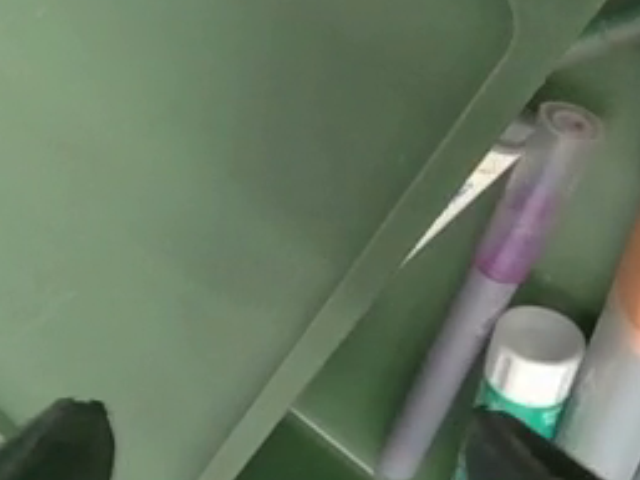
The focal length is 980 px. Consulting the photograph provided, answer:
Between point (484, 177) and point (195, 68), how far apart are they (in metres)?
0.074

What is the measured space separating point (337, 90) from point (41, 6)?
2.21 inches

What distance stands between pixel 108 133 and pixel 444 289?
0.298 feet

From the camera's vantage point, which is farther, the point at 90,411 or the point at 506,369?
the point at 506,369

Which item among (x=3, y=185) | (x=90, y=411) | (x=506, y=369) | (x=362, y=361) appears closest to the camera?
(x=90, y=411)

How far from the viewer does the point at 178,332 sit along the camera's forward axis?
0.583ft

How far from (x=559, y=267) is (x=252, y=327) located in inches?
2.95

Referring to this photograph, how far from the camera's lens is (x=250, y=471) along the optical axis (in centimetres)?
25.9

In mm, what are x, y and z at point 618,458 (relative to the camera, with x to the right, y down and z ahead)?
(64, 47, 207)

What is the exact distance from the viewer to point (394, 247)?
0.455 ft

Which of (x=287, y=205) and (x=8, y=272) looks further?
(x=8, y=272)

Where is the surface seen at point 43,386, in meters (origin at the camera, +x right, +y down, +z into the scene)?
(-0.061, 0.032, 0.213)

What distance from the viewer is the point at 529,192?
7.65 inches

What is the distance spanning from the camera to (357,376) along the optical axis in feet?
0.829

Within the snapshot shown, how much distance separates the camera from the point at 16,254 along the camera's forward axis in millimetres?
196

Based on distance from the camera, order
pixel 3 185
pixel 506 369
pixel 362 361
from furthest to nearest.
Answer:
pixel 362 361
pixel 506 369
pixel 3 185

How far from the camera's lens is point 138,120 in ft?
0.518

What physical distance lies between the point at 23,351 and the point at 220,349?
0.060 meters

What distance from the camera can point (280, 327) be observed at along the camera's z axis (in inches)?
6.34

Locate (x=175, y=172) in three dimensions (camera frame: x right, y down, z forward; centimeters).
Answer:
(-2.3, -1.1, 15.9)

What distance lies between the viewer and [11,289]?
203 mm

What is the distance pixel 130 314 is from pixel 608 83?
0.099 metres
